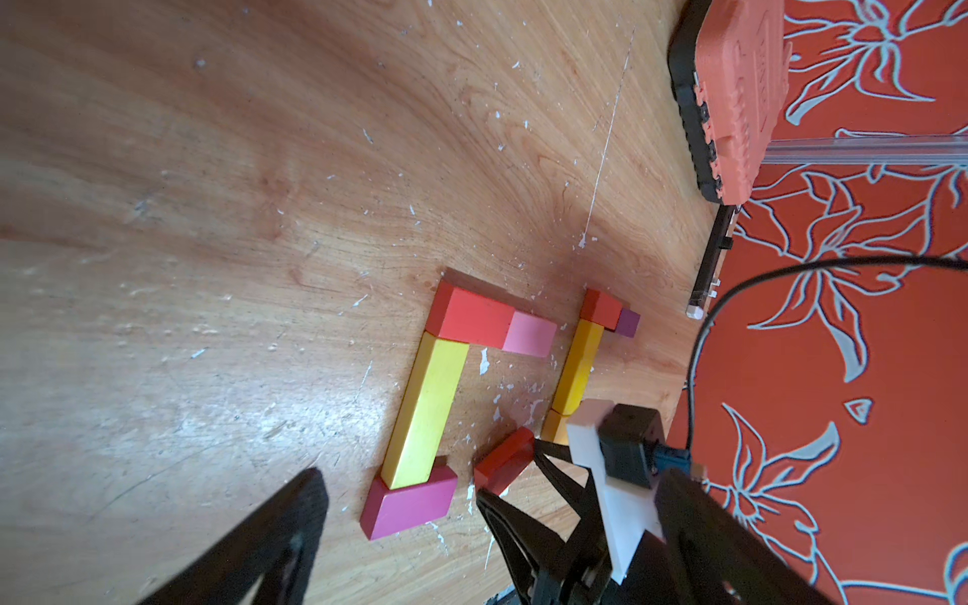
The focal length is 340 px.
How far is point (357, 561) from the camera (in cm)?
21.3
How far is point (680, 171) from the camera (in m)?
0.431
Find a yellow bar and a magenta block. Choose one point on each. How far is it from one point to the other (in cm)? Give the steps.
Yellow bar: at (427, 409), depth ≈ 20.8 cm
Magenta block: at (411, 502), depth ≈ 21.4 cm
Difference across the image ≈ 5.9 cm
Depth difference = 21.4 − 20.8 = 0.6 cm
Distance = √(difference across the image² + depth difference²) = √(5.9² + 0.6²) = 5.9 cm
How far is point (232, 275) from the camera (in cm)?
13.5
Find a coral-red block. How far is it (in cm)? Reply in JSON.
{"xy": [471, 319], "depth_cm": 21.4}
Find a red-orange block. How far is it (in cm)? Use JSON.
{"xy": [602, 309], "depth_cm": 33.7}
